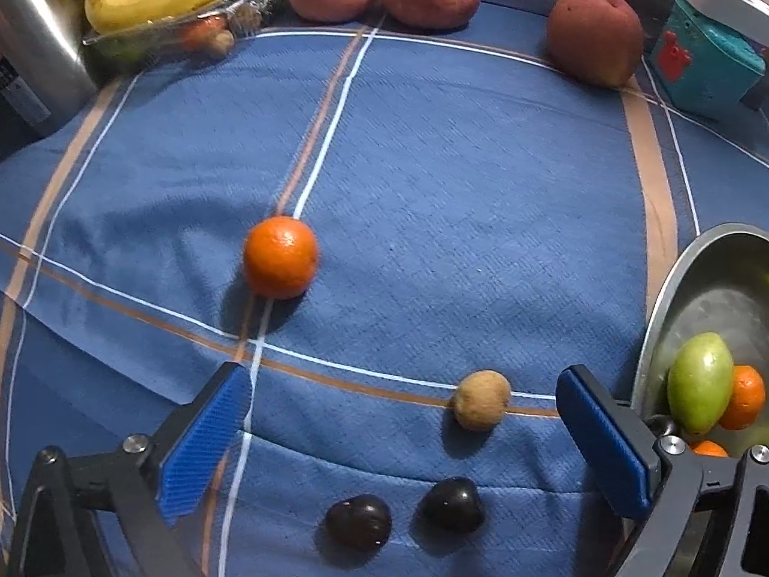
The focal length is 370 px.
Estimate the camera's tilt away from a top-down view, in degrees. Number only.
16

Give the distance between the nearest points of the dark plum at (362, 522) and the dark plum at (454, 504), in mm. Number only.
13

